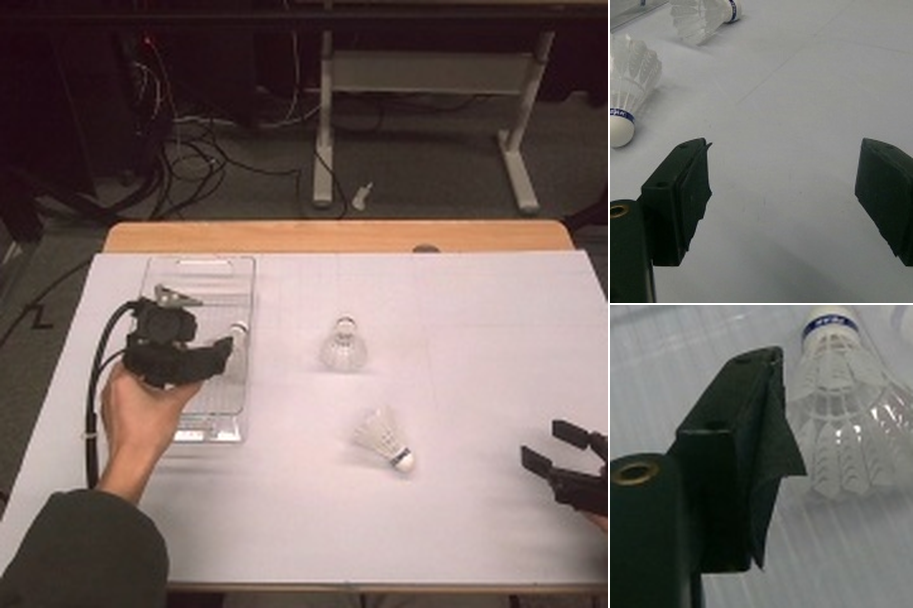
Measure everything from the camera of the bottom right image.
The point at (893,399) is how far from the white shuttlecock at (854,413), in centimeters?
1.5 cm
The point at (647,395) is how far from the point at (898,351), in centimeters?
11.7 cm
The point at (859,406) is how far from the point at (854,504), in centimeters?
4.3 cm
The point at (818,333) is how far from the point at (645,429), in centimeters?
8.7 cm
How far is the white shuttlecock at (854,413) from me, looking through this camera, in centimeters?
18.3 cm
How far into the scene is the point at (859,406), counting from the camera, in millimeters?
182 mm
